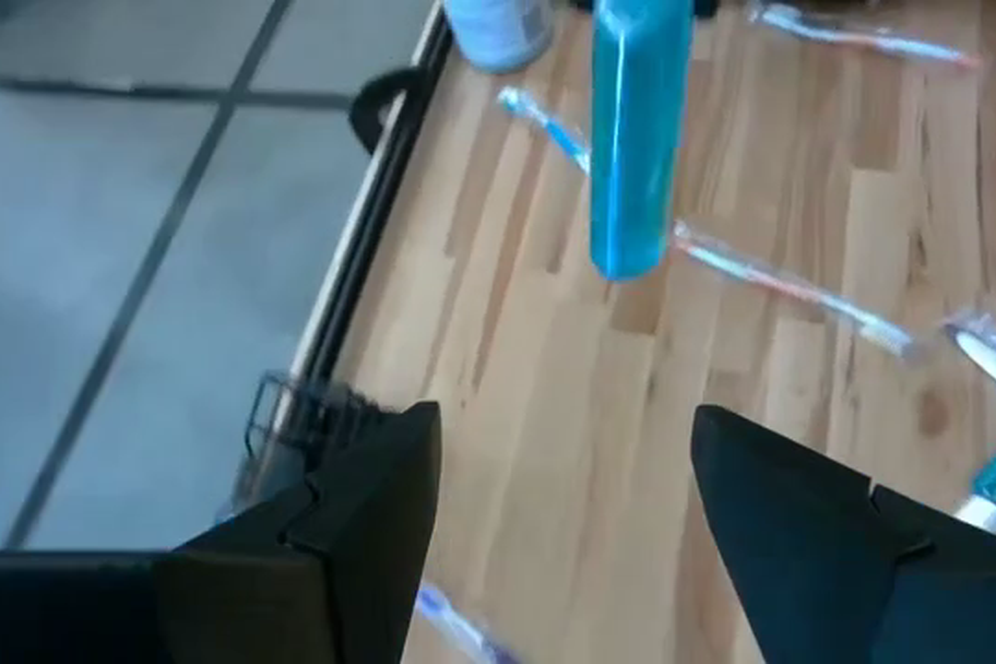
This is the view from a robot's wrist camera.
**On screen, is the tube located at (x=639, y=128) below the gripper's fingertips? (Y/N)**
N.

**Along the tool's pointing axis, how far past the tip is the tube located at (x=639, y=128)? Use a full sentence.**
Projected onto the approach axis, the distance from the fingertips to the tube located at (x=639, y=128) comes to 1.9 in.

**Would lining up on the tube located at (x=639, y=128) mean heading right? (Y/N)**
Y

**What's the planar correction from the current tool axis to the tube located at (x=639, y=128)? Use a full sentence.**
The alignment correction needed for the tube located at (x=639, y=128) in the gripper frame is 0.7 in right and 2.1 in up.

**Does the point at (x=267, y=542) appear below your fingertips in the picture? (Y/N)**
Y.

